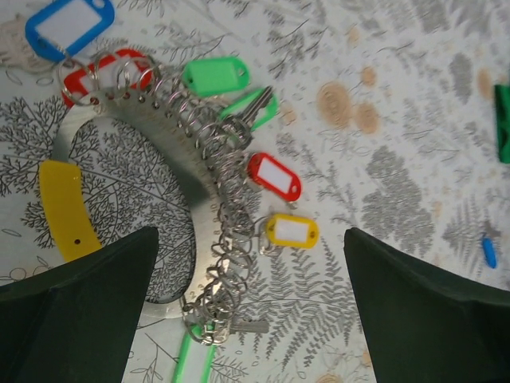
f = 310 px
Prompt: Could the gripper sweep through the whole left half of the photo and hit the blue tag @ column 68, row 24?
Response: yes

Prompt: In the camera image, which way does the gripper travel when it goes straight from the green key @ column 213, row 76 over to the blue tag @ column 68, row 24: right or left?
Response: left

